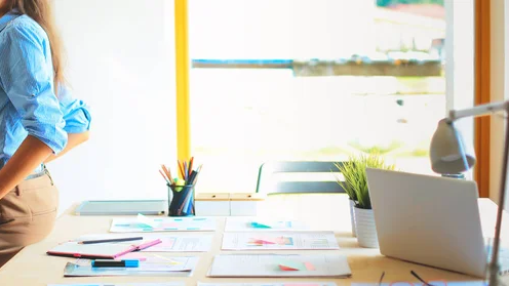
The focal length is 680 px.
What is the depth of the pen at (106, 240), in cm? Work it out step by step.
Opposite edges: (78, 242), (142, 238)
Physical size across the view ≈ 18.7 cm
Size in pixels = √((142 − 78)² + (242 − 238)²) = 64 px
Distance = focal length × physical size ÷ size in pixels = 680 × 18.7 ÷ 64 = 198.7 cm
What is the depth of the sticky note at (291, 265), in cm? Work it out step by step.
Opposite edges: (277, 265), (304, 265)
Physical size across the view ≈ 6.5 cm
Size in pixels = 304 − 277 = 27 px
Distance = focal length × physical size ÷ size in pixels = 680 × 6.5 ÷ 27 = 163.7 cm
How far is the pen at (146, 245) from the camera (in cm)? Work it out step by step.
Opposite edges: (132, 250), (162, 240)
Physical size across the view ≈ 8.7 cm
Size in pixels = √((162 − 132)² + (250 − 240)²) = 32 px
Distance = focal length × physical size ÷ size in pixels = 680 × 8.7 ÷ 32 = 184.9 cm
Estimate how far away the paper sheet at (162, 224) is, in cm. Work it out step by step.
Opposite edges: (110, 223), (216, 223)
Physical size across the view ≈ 34.4 cm
Size in pixels = 216 − 110 = 106 px
Distance = focal length × physical size ÷ size in pixels = 680 × 34.4 ÷ 106 = 220.7 cm
